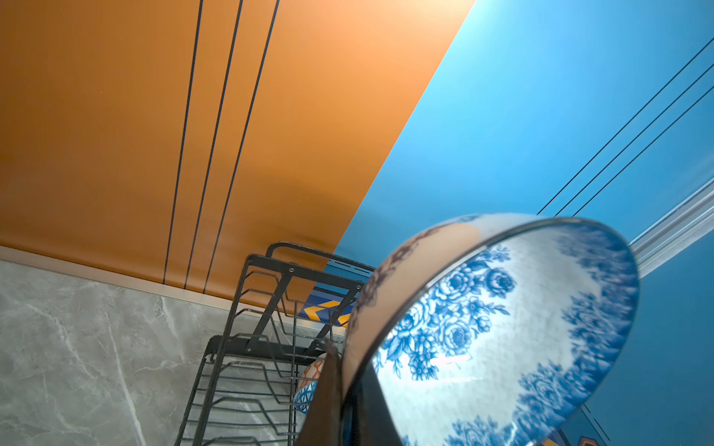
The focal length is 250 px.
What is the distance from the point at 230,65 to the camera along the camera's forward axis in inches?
12.06

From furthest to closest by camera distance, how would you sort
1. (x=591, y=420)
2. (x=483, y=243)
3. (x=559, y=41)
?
(x=591, y=420), (x=559, y=41), (x=483, y=243)

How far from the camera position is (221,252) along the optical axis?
462 millimetres

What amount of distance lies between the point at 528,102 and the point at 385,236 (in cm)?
29.3

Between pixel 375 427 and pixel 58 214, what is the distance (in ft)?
1.882

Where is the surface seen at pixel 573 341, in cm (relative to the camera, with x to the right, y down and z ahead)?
(10.6, 5.4, 11.8)

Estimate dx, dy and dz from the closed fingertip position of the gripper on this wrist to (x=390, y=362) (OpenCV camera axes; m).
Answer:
(0.022, 0.016, 0.031)

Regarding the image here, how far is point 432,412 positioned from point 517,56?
1.301 ft

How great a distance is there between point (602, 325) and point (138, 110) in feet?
1.551

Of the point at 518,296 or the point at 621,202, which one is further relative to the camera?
the point at 621,202

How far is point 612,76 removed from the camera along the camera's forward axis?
352 mm

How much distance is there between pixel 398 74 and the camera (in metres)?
0.327

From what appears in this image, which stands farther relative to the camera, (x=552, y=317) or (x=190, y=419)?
(x=190, y=419)

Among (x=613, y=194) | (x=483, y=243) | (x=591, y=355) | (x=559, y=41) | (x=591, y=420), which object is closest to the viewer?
(x=483, y=243)

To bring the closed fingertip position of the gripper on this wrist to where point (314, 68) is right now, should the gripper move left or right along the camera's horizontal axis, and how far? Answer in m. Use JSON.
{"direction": "left", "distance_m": 0.042}

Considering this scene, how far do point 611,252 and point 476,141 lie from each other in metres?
0.332

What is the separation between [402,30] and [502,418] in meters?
0.353

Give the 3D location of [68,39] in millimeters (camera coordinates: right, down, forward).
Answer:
(-312, -188, 279)

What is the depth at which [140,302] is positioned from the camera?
427 mm

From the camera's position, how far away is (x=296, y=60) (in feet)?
1.014

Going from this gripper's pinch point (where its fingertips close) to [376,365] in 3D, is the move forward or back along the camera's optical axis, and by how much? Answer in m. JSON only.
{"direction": "forward", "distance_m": 0.026}

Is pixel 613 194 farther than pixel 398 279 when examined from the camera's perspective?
Yes

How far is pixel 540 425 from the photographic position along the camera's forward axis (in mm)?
122

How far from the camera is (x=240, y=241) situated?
452mm

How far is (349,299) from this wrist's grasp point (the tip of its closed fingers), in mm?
271

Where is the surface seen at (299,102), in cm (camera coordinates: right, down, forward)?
(-6.5, -14.5, 33.6)

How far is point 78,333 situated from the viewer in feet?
1.184
